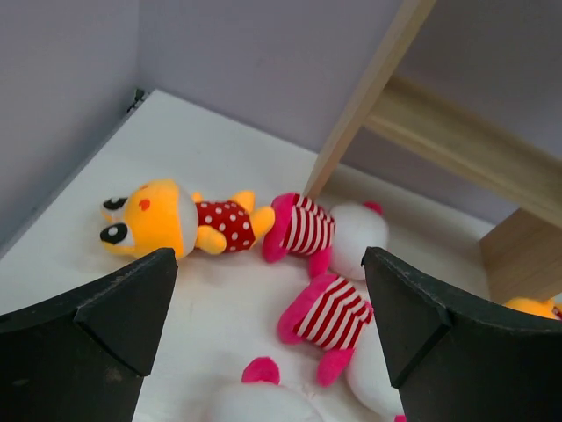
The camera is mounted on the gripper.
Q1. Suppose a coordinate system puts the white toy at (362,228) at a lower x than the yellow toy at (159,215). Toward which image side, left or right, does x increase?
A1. left

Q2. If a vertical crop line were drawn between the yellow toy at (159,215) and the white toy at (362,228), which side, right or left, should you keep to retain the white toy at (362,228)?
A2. right

